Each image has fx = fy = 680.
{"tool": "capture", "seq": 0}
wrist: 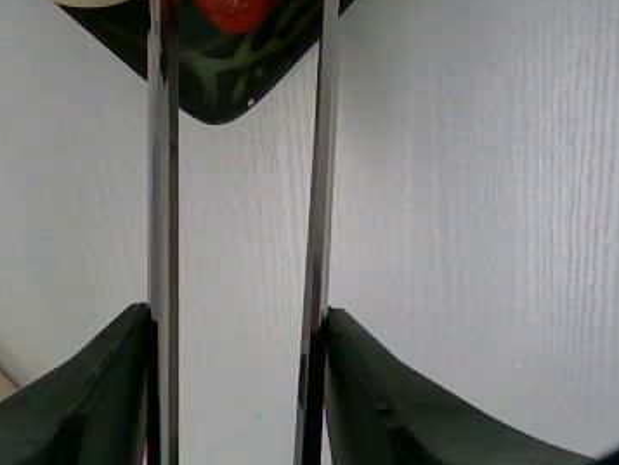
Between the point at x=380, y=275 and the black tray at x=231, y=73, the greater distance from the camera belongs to the point at x=380, y=275.
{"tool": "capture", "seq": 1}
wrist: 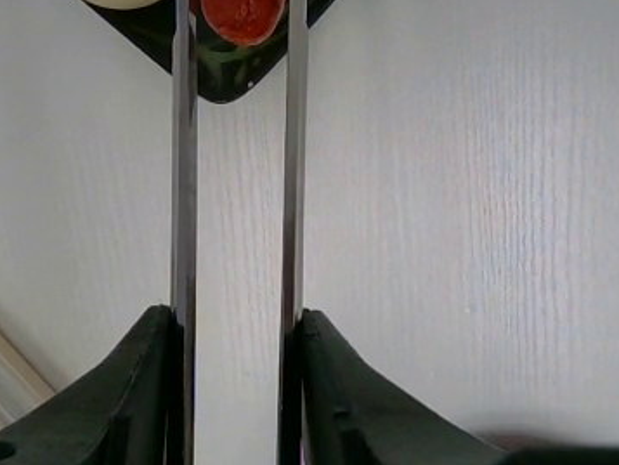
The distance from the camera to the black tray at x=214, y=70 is 27.6 centimetres.
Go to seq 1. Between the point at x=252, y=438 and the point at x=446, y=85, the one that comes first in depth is the point at x=446, y=85.
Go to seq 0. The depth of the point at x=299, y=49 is 20.8 centimetres.
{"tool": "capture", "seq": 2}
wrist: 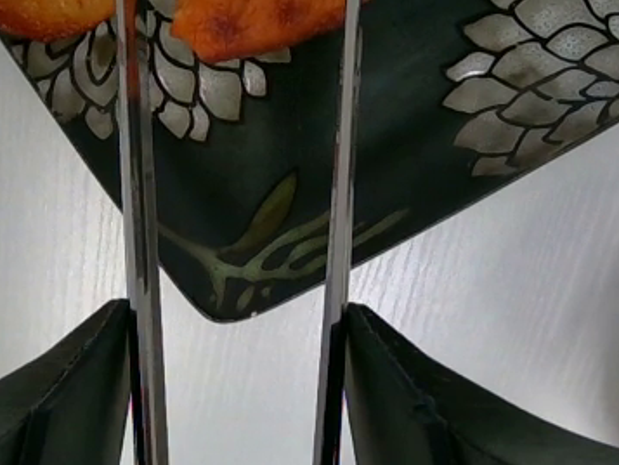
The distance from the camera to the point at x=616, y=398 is 29.3 centimetres.
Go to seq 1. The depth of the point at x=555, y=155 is 29.1 centimetres.
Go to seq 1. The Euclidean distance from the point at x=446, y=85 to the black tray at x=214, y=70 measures 9.7 centimetres.
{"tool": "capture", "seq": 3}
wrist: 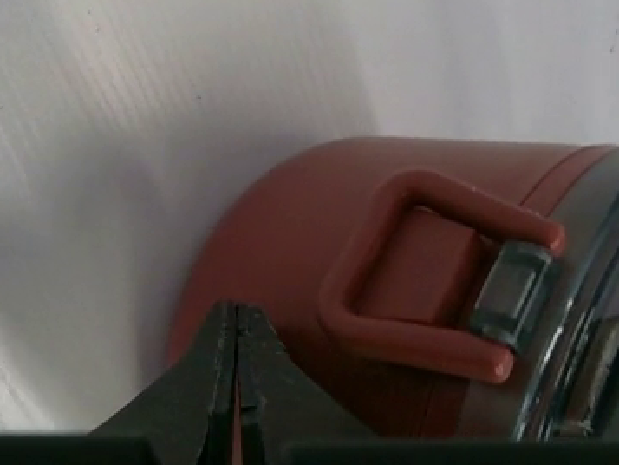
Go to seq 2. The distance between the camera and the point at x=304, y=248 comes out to 25.1 centimetres.
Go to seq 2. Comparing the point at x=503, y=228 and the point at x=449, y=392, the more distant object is the point at x=503, y=228.
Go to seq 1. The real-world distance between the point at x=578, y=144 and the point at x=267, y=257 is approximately 14.2 centimetres.
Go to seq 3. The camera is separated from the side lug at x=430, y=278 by 12.7 centimetres.
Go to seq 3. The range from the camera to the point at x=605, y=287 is 12.7 centimetres.
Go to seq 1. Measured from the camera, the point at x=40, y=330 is 34.6 centimetres away.
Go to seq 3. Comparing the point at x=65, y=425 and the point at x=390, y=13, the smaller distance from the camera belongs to the point at x=65, y=425.
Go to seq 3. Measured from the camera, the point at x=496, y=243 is 12.9 centimetres away.
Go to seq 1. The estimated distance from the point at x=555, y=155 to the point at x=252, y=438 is 20.1 centimetres.
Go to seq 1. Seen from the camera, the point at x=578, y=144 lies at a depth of 28.9 centimetres.
